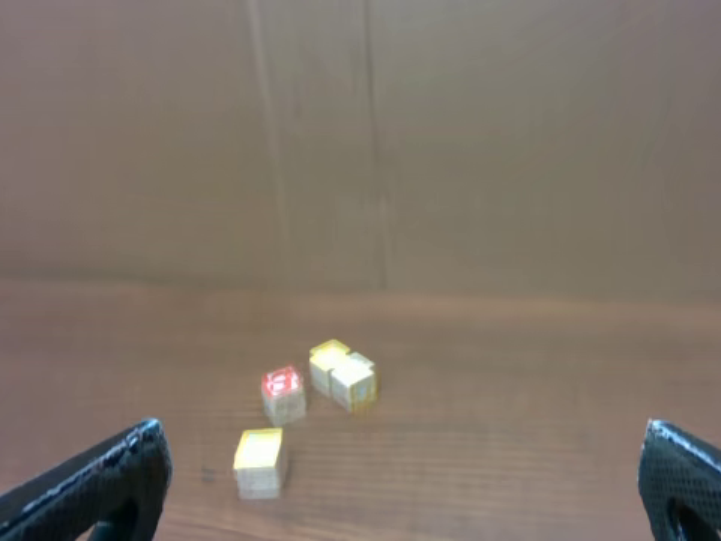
- how far away is the cardboard wall at x=377, y=137 from the camera in this shot
Measure in inches.
= 23.7
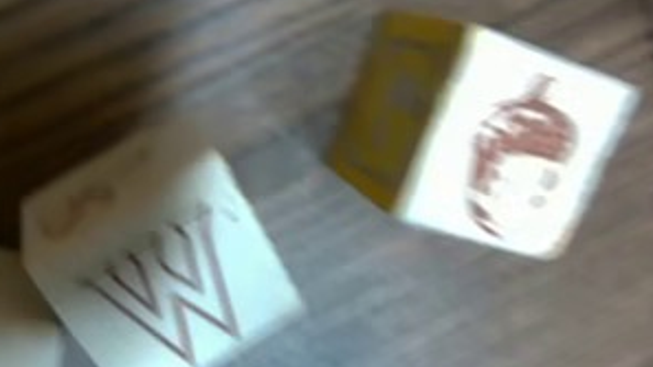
- how far away is the surface at x=632, y=196 from the camera in this shot
Measure in inches.
= 6.4
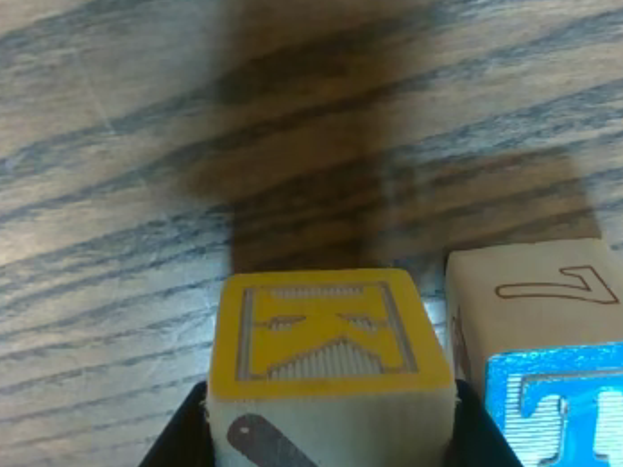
- how far away is the block at x=330, y=356 from the camera in this shot
Measure in inches.
= 3.1
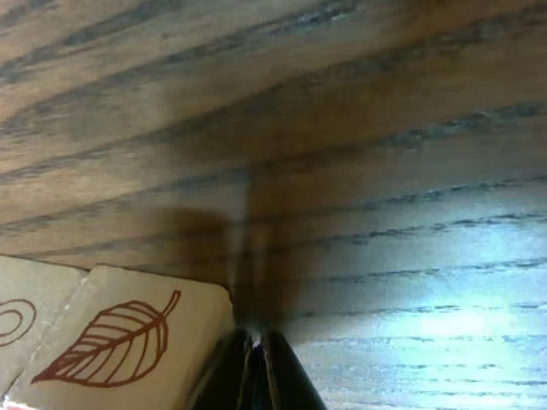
- how far away is the surface at x=134, y=140 from the camera in this shot
Measure in inches.
= 2.9
